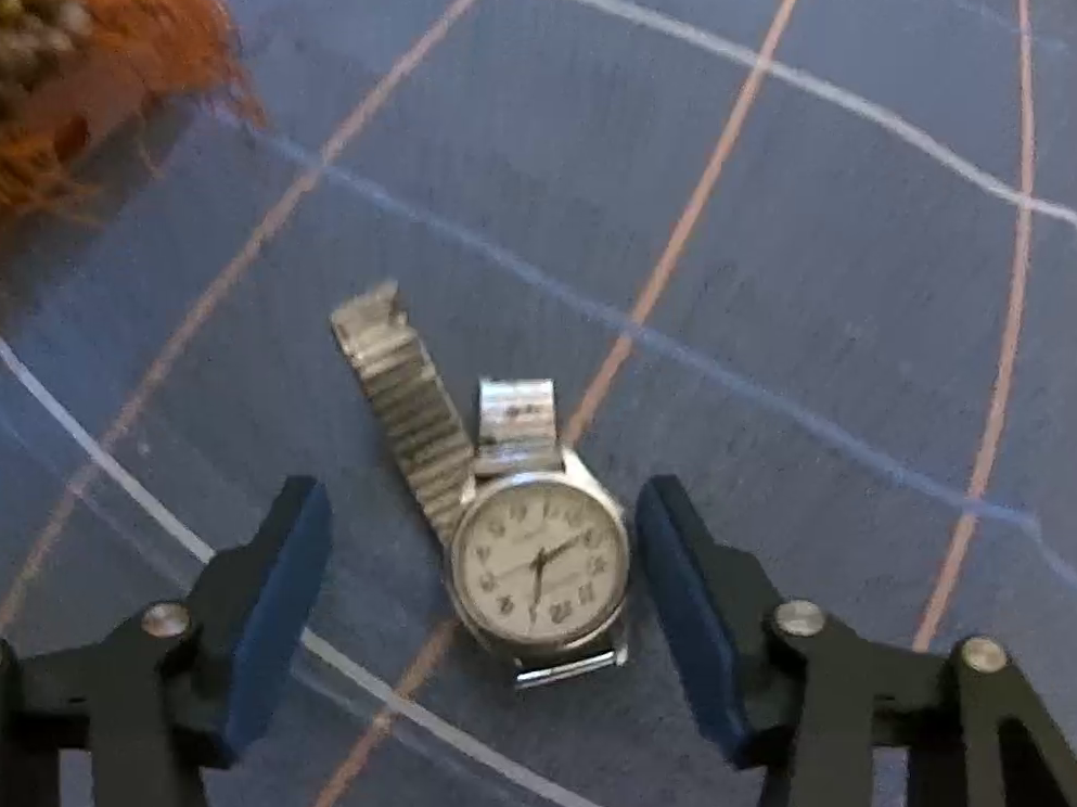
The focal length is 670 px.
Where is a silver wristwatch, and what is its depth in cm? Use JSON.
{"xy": [535, 541], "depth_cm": 11.3}
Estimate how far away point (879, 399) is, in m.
0.128
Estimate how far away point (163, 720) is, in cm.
5.7
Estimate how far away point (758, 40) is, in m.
0.172
